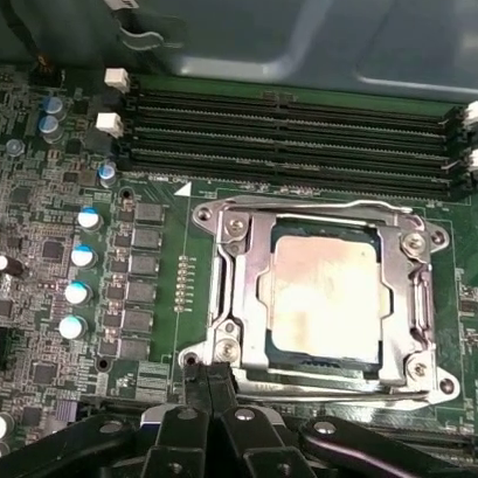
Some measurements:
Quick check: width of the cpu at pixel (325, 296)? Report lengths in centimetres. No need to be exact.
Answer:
about 4 cm
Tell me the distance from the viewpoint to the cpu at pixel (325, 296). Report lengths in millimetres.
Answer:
about 170 mm
